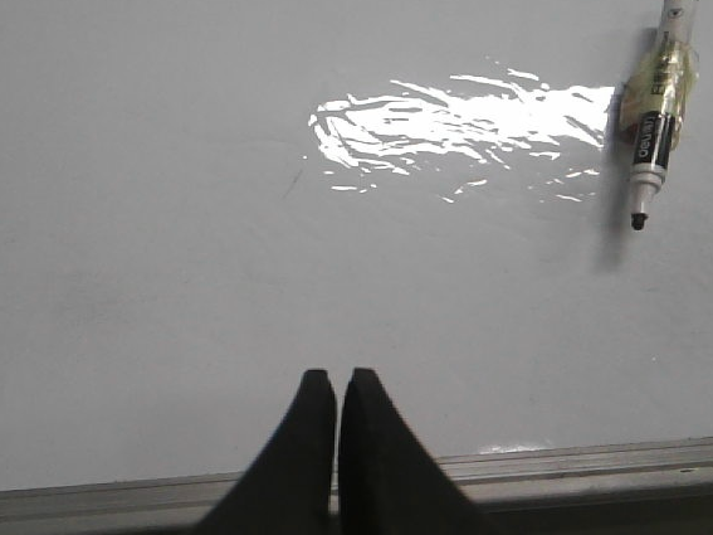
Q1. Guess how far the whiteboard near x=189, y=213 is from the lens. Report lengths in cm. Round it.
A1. 28

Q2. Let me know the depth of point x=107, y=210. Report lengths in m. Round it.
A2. 0.28

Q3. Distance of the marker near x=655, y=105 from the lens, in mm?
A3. 283

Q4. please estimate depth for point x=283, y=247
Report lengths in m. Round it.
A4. 0.28

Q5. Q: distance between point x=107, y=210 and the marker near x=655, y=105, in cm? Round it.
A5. 25

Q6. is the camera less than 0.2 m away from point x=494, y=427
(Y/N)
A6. N

